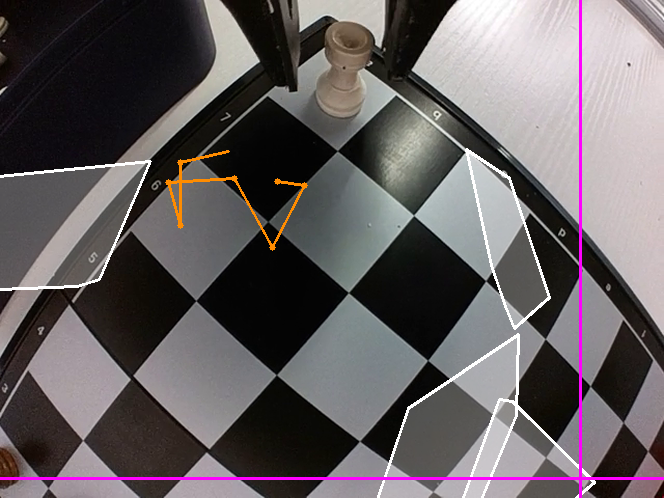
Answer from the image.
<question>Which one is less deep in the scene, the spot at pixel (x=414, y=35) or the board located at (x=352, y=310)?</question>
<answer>the spot at pixel (x=414, y=35)</answer>
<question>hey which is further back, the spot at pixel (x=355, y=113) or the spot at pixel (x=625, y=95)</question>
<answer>the spot at pixel (x=625, y=95)</answer>
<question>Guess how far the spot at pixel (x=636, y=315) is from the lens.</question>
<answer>113 mm</answer>
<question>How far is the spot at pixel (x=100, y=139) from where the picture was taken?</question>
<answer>102 mm</answer>
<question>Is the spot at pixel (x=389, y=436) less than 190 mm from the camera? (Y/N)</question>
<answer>Y</answer>
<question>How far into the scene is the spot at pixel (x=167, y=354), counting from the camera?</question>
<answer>93 mm</answer>
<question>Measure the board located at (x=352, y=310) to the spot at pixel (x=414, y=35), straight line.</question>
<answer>74 mm</answer>
